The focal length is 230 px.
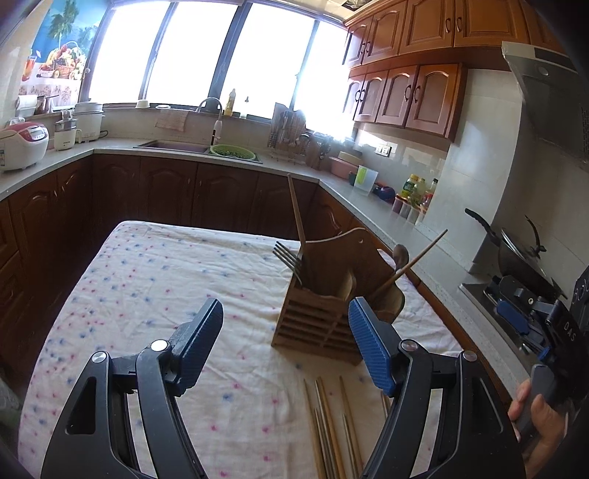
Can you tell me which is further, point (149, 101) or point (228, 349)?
point (149, 101)

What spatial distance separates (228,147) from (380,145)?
3.838 ft

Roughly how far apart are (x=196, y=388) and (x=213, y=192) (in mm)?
1152

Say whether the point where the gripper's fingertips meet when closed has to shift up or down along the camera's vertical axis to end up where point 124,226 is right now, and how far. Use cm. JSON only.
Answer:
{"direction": "up", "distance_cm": 7.4}

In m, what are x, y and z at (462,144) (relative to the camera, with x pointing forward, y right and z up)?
(0.678, 0.766, 0.416)

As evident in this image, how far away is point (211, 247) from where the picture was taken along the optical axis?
480mm

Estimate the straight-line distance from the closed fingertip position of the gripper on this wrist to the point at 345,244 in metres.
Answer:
0.183

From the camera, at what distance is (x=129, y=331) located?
0.242 m

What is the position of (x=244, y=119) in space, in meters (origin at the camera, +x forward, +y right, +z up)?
(1.528, -0.293, 0.922)

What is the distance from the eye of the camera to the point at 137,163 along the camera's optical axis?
103.5 cm

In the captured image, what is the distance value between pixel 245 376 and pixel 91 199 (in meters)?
1.468

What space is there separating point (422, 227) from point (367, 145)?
1.160 meters

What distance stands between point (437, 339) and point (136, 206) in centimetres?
150.3

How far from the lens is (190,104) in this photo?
5.016 ft

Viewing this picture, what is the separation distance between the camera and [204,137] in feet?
4.949

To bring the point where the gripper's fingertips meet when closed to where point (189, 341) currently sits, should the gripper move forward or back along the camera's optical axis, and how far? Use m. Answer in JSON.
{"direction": "back", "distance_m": 0.053}

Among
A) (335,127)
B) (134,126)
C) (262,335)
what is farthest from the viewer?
(335,127)

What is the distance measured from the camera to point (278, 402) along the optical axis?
22.6 centimetres

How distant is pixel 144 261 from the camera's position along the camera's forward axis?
376 mm

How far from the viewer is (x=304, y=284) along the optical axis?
26.5 cm

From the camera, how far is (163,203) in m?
1.189

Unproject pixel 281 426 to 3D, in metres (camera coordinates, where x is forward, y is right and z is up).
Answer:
(0.196, -0.002, -0.210)

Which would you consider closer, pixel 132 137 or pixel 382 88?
pixel 382 88

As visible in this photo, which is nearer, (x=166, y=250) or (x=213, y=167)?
(x=166, y=250)

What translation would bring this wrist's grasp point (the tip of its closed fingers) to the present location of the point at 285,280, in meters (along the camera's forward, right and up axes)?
(0.322, 0.005, -0.042)

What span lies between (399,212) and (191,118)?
1.549 meters

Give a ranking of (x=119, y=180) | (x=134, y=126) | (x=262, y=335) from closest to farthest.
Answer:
(x=262, y=335) → (x=119, y=180) → (x=134, y=126)
